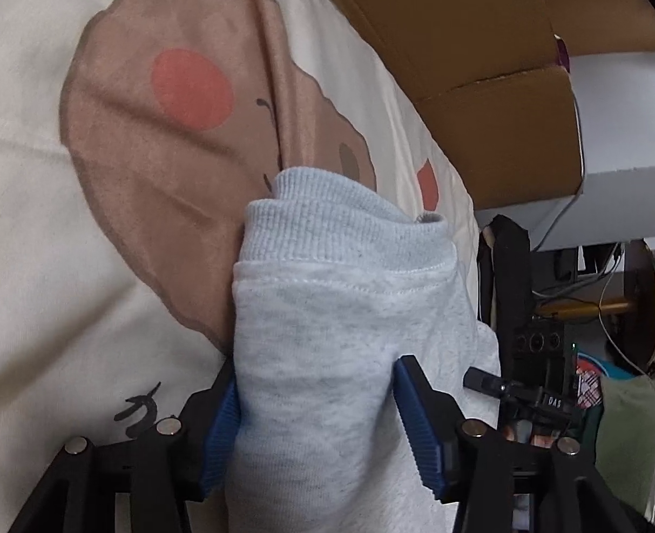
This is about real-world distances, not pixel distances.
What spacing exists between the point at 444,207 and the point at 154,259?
0.338m

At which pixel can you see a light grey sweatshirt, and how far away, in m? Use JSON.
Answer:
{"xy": [332, 349], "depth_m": 0.098}

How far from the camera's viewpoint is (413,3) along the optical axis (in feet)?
0.775

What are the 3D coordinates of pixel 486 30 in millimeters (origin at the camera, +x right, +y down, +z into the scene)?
(161, -241, 246)

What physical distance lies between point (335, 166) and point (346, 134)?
34 mm

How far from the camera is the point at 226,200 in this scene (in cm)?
11.4

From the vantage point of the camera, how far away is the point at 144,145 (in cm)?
8.8

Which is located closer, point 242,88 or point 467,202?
point 242,88

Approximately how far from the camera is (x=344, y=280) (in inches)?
3.99

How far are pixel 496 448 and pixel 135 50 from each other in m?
0.159

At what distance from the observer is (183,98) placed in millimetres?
98

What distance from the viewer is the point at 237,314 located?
10.2 cm

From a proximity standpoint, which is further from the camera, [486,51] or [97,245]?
[486,51]

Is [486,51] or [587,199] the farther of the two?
[587,199]

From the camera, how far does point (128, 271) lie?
8.2 centimetres

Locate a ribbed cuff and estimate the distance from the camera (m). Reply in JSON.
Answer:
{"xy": [316, 219], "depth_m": 0.106}

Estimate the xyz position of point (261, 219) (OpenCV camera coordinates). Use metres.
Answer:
(-0.022, -0.016, 0.109)

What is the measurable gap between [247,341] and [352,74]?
208mm

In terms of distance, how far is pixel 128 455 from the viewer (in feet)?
0.203
